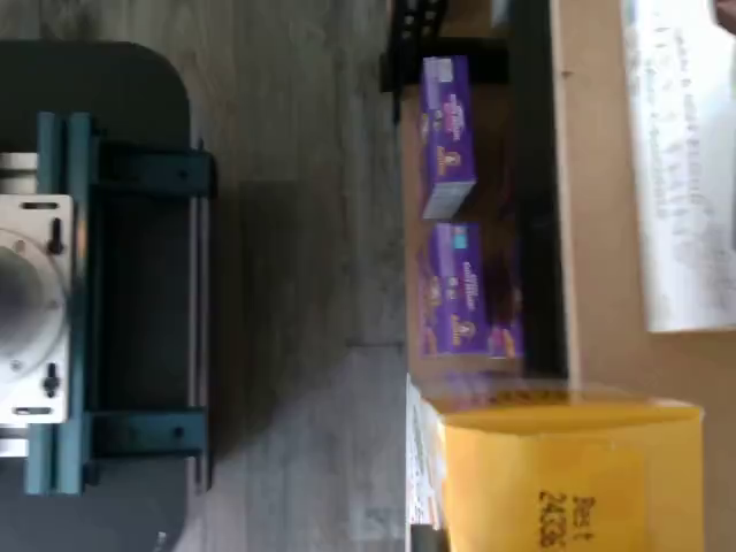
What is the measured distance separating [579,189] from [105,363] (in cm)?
50.8

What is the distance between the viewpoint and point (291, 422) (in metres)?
0.975

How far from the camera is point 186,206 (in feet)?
2.214

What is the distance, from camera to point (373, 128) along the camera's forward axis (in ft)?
3.397

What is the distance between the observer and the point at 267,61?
1.039 metres

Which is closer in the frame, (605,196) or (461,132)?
(605,196)

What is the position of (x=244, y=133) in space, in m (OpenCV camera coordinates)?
(-0.196, -0.227, 1.022)

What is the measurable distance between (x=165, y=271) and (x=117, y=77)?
0.196 metres

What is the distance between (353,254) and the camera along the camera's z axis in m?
1.010

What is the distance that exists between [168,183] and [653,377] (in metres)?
0.497

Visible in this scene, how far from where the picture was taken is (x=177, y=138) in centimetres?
67.8

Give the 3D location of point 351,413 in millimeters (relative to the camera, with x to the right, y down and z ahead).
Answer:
(-38, 177, 981)

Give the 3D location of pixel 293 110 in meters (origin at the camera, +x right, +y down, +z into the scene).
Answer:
(-0.125, -0.264, 1.031)

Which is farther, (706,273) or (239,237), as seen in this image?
(239,237)

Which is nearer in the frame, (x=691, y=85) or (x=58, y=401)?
(x=691, y=85)

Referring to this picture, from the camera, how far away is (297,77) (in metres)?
1.038

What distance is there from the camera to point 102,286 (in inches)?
25.24

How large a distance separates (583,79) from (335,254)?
74.0cm

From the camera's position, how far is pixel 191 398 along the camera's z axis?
25.82 inches

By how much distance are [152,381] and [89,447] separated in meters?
0.091

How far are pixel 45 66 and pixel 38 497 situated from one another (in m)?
0.407

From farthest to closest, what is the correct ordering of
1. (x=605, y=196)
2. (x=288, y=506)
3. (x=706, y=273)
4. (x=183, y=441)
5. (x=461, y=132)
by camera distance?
(x=288, y=506), (x=461, y=132), (x=183, y=441), (x=605, y=196), (x=706, y=273)

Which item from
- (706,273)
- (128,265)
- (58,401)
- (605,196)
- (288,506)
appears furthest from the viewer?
(288,506)
